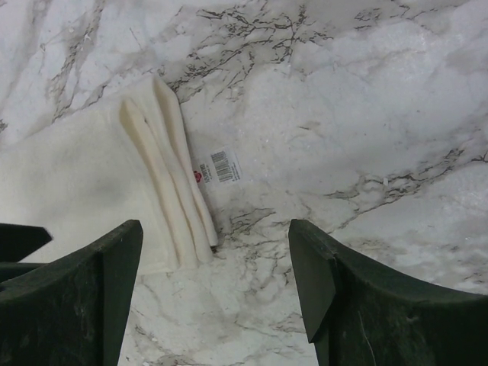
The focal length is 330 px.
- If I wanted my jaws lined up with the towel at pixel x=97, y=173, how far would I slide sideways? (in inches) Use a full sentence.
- Seen from the wrist camera, the towel at pixel x=97, y=173 is offset from the fingertips by 4.7 in left.
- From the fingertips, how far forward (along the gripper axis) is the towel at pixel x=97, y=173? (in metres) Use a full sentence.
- Along where the gripper points, the separation between its tips and the towel at pixel x=97, y=173 is 0.130 m.
